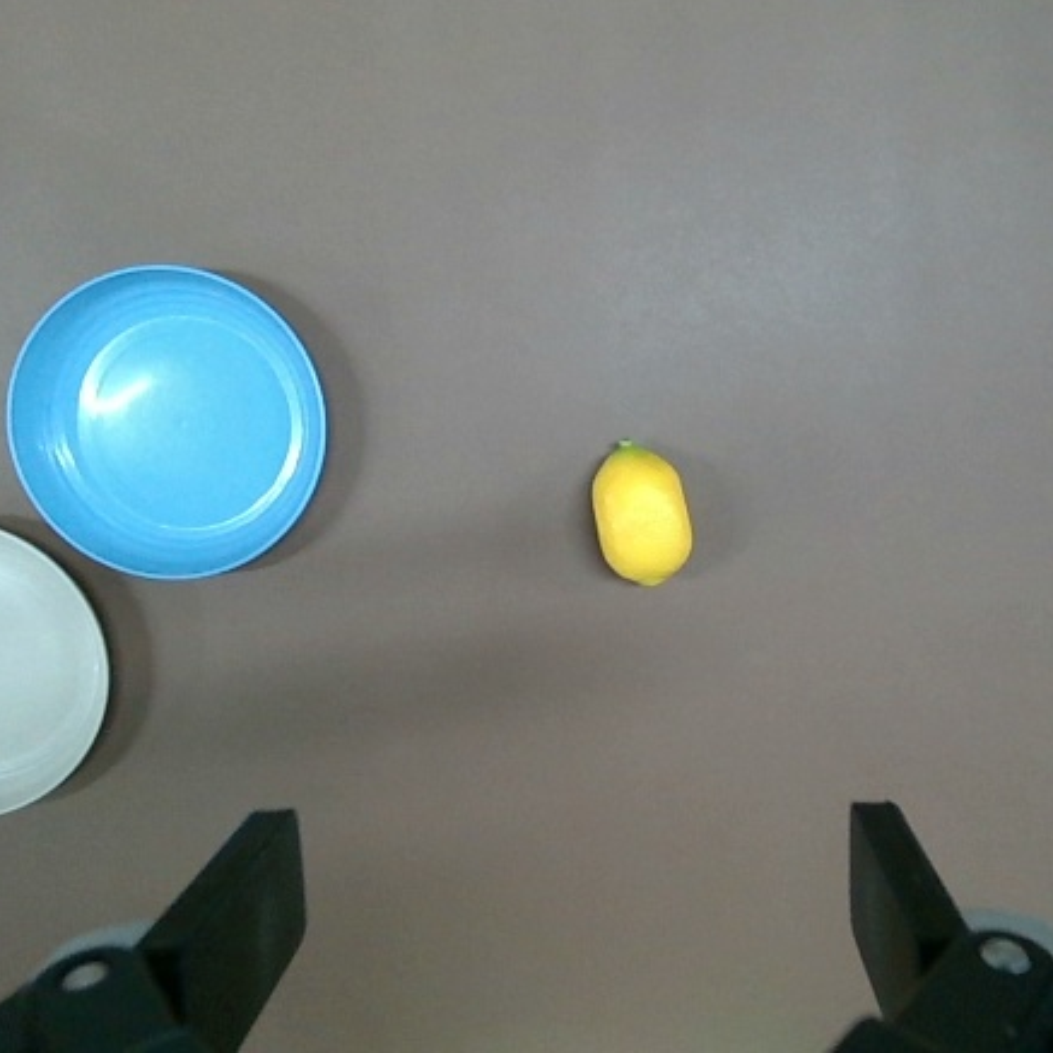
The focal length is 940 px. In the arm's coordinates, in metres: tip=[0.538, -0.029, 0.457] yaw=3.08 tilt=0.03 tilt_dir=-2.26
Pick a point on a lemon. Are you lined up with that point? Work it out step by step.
Lemon: at (637, 487)
Going straight down, the gripper lands at: (604, 514)
Gap right in the picture ~ 0.020 m
Gap up in the picture ~ 0.016 m
Picture right, in the arm's axes = (cos(yaw), sin(yaw)) = (cos(3.08), sin(3.08)) = (-0.998, 0.062)
Picture up, in the arm's axes = (-sin(yaw), cos(yaw)) = (-0.062, -0.998)
Move = gap right * picture right + gap up * picture up = 0.020 * (-0.998, 0.062) + 0.016 * (-0.062, -0.998) = (-0.021, -0.015) m
Goal = tip + move = (0.538, -0.029) + (-0.021, -0.015) = (0.517, -0.044) m
Length of the move = sqrt((-0.021)**2 + (-0.015)**2) = 0.026 m
Lined up (within 0.02 m)? 0.026 >= 0.02, so no
